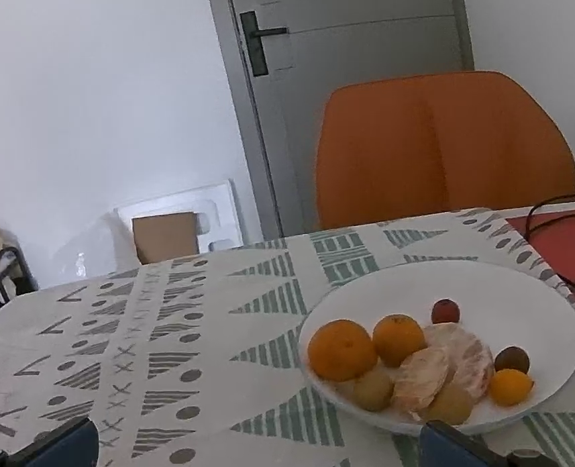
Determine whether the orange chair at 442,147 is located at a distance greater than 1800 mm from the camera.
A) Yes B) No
B
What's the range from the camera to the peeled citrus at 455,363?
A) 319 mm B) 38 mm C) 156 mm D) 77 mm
A
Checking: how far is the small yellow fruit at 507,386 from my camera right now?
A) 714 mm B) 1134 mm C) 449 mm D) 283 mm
D
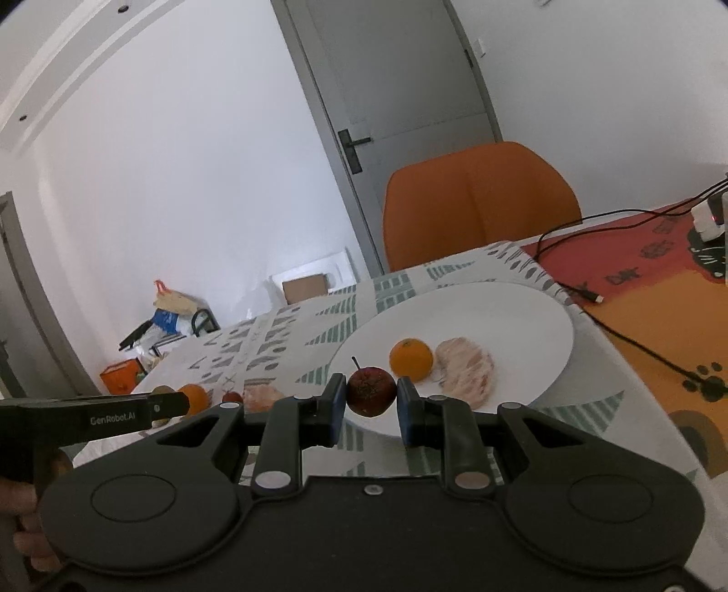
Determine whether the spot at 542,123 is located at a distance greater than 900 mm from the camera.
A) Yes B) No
A
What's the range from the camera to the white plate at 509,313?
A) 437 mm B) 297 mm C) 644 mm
B
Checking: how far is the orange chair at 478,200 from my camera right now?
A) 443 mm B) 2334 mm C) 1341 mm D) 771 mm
D
